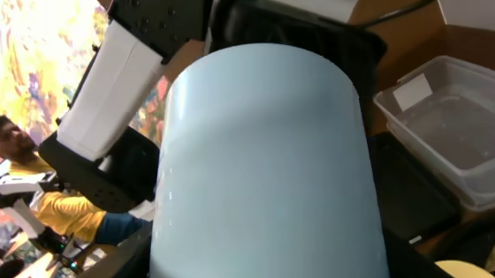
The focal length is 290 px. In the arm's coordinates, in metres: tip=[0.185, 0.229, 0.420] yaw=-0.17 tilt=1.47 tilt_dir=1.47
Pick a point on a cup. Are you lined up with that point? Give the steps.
Cup: pixel (263, 165)
Going straight down, the gripper lands at: (260, 233)
Error right in the picture ≈ 0.021 m
Error up in the picture ≈ -0.010 m, after correcting for the viewing angle (in raw pixels, the point is above the landing spot)
Picture right, in the arm's axes = (cos(yaw), sin(yaw)) = (cos(-0.17), sin(-0.17)) = (0.986, -0.169)
Picture up, in the arm's axes = (-sin(yaw), cos(yaw)) = (0.169, 0.986)
Move = error right × picture right + error up × picture up = 0.021 × (0.986, -0.169) + (-0.010) × (0.169, 0.986) = (0.019, -0.013) m
New position = tip + move = (0.185, 0.229) + (0.019, -0.013) = (0.204, 0.216) m
Length of the move = √(0.019² + (-0.013)²) = 0.023 m
Lined up (within 0.02 m)? 0.023 ≥ 0.02, so no
